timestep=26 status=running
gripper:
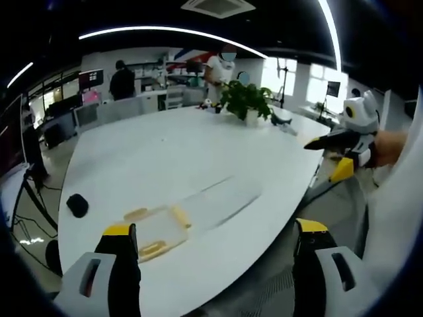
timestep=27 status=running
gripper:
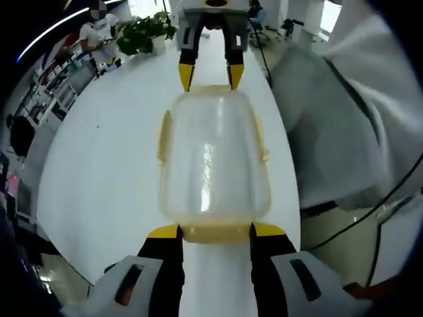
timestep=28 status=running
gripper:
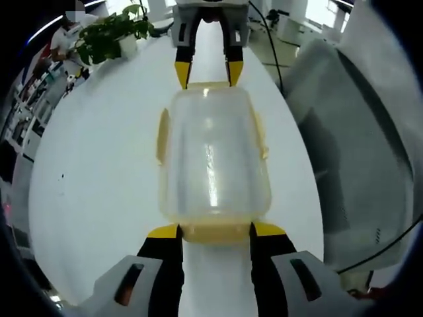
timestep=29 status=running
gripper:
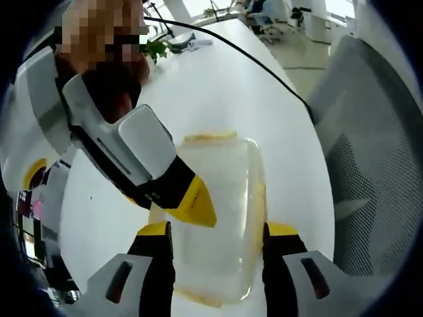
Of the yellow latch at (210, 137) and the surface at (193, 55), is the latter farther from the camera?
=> yes
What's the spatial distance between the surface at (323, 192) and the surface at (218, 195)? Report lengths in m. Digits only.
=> 0.152
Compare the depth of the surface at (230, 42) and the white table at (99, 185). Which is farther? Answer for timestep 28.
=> white table at (99, 185)
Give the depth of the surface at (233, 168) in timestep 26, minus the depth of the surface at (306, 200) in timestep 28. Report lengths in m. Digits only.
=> 0.294
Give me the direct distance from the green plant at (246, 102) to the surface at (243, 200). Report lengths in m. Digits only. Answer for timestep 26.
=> 0.660
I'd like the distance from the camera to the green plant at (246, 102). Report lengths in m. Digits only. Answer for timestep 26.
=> 0.812
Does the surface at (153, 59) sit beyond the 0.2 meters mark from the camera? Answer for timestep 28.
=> yes
